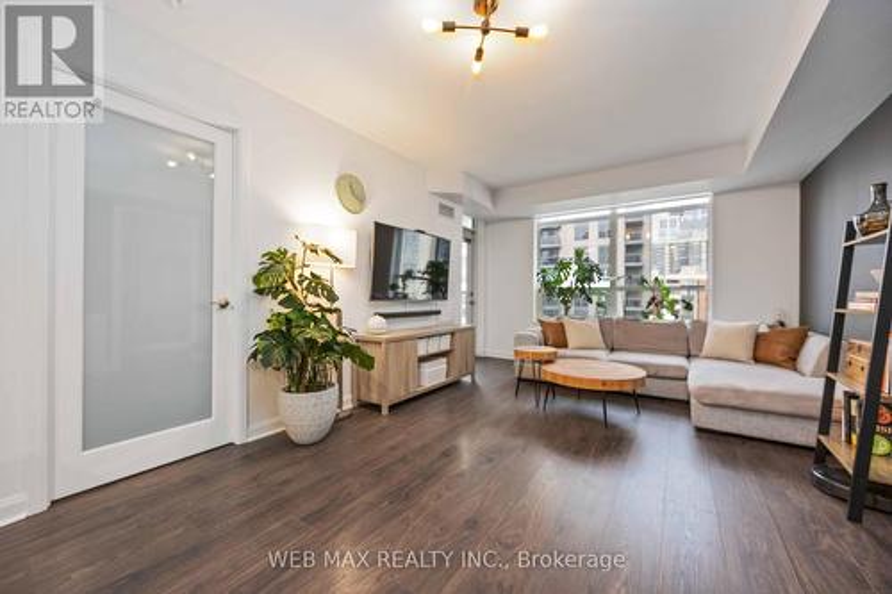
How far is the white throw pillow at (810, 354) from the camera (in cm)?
282.4
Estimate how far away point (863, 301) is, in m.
1.87
